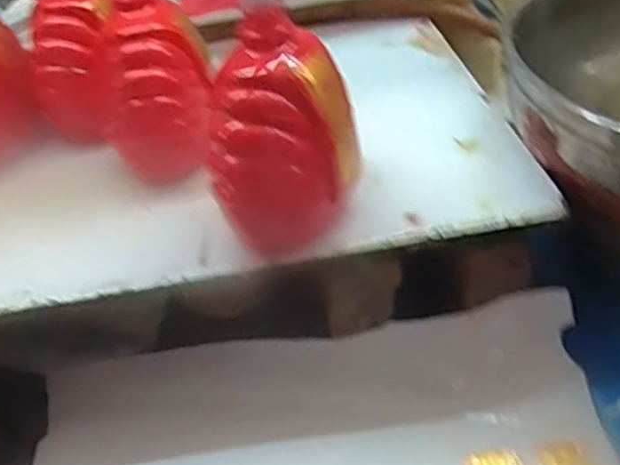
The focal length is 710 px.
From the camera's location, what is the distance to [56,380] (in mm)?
560

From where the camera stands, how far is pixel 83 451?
0.531m

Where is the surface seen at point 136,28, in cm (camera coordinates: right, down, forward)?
(-12.8, -15.0, 51.4)

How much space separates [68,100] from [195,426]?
0.987ft

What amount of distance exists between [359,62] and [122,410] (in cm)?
38.6

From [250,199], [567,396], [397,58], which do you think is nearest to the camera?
[250,199]

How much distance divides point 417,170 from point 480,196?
63 mm

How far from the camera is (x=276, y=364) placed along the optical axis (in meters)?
0.529

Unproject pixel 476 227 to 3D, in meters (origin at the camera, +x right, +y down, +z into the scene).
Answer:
(0.110, -0.004, 0.472)

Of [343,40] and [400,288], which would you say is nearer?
[400,288]

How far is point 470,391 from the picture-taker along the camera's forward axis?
51.1 centimetres

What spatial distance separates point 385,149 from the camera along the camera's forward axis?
571 mm

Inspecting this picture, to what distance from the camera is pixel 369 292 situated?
49.2 centimetres

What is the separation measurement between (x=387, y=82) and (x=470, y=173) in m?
0.170

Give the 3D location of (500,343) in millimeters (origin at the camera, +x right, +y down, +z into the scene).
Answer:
(136, 79, 511)

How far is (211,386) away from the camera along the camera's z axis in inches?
21.18

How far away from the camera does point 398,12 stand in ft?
2.525

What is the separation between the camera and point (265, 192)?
452 mm

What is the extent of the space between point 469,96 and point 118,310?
35.0cm

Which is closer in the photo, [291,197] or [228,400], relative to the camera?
[291,197]

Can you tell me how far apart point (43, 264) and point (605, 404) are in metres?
0.419

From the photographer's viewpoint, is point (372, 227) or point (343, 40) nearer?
point (372, 227)

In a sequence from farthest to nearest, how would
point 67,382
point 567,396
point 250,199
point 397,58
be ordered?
point 397,58
point 67,382
point 567,396
point 250,199
